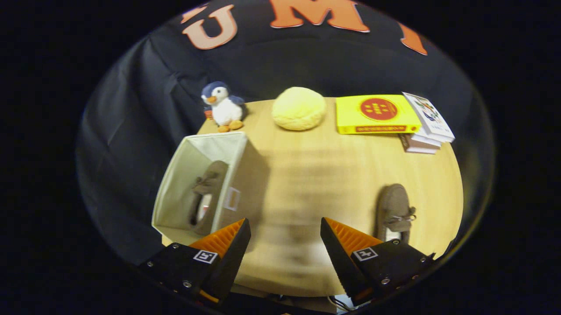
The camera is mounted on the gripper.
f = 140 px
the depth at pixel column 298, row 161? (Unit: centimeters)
40.2

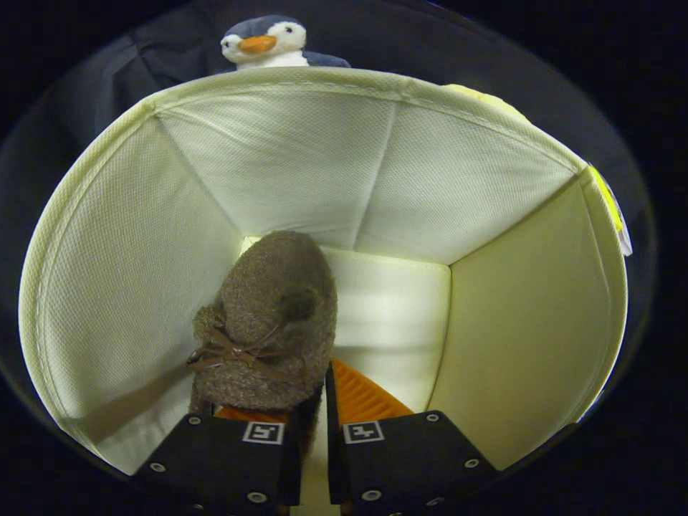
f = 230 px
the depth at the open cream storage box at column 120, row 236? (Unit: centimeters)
5.7

